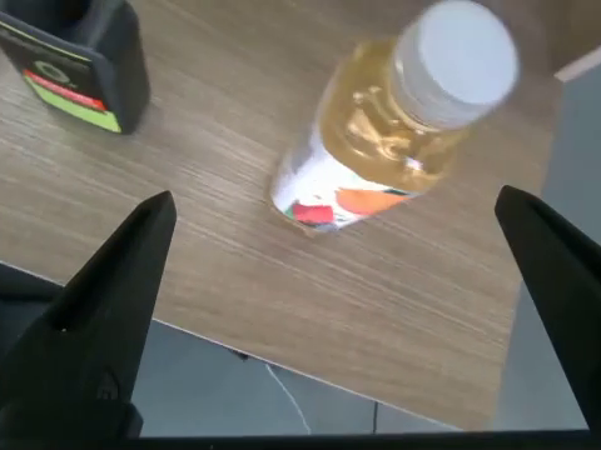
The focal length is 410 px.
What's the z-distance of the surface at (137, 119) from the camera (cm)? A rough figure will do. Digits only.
27
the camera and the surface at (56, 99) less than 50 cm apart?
Yes
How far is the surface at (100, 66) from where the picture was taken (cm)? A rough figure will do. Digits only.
21
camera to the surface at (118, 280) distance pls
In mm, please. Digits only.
83
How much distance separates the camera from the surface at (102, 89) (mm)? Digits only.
224
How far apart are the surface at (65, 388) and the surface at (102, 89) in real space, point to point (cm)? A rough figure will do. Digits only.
20
